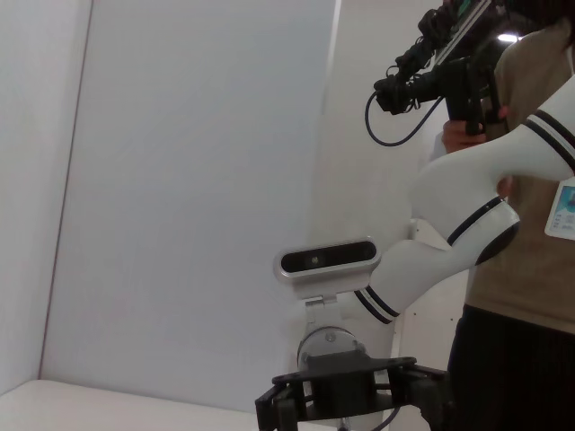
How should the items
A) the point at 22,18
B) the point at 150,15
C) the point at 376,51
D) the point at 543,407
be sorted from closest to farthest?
the point at 22,18
the point at 150,15
the point at 543,407
the point at 376,51

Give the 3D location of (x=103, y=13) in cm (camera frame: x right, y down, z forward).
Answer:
(-27.2, -31.5, 84.6)

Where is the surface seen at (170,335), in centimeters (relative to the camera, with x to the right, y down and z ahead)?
(-17.5, 18.5, 86.4)

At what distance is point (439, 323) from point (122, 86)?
4.429 feet

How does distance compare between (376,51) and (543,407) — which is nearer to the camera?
(543,407)

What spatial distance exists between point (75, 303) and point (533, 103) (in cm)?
88.7

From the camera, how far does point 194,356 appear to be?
2.831 feet

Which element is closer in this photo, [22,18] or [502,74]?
[22,18]

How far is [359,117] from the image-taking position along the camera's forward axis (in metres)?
1.765

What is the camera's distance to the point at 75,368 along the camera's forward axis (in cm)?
87.6

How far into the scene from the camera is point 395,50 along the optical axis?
5.797 feet

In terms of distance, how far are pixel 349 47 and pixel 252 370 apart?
1.250 metres

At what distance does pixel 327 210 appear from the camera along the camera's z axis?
1.757 meters

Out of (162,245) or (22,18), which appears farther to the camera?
(162,245)

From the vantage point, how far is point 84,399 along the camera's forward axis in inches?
32.43

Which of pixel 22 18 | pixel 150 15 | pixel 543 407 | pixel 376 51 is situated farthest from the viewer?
pixel 376 51

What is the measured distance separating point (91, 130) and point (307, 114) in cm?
33.6

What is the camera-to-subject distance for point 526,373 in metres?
1.027

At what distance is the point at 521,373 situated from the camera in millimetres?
1033

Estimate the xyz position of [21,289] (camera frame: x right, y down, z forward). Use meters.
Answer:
(-0.375, 0.103, 0.797)

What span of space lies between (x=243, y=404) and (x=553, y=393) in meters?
0.573

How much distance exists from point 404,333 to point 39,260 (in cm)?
128.7

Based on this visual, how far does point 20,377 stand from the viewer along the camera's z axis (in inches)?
32.81
